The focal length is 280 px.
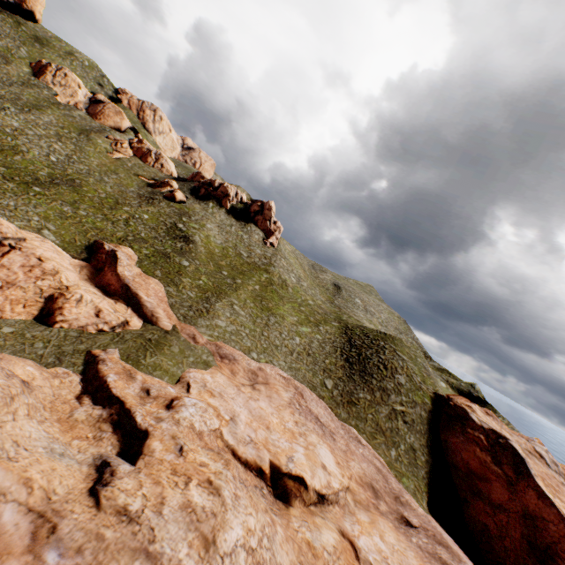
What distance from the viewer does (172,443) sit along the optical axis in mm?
15680

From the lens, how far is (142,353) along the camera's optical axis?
25.0 meters

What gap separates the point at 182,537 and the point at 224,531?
6.47ft

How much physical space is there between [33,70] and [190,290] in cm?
7980

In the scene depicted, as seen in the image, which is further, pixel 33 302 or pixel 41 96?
pixel 41 96

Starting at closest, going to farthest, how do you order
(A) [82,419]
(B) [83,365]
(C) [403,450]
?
(A) [82,419] < (B) [83,365] < (C) [403,450]

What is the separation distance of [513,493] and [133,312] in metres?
42.2

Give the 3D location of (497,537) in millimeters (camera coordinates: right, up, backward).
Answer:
(19939, -23624, -26203)

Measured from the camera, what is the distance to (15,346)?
21453 mm

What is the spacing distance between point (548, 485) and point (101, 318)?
4851 centimetres

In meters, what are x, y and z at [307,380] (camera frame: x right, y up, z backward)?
(3.04, -11.90, -34.16)

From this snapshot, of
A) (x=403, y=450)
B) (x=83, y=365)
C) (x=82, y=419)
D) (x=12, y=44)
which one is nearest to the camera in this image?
(x=82, y=419)

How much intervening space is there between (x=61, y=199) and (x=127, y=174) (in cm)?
2337

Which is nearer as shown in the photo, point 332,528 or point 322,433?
point 332,528

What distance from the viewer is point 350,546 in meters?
17.4

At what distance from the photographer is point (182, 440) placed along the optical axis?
16.3 metres

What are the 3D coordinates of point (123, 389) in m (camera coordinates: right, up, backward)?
(-10.81, -7.28, -19.17)

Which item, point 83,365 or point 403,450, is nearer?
point 83,365

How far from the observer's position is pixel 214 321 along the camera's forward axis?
112ft

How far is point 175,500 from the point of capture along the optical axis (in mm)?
12609

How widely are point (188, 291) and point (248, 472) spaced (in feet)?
80.3

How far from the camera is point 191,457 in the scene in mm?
15234

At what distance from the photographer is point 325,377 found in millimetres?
36000
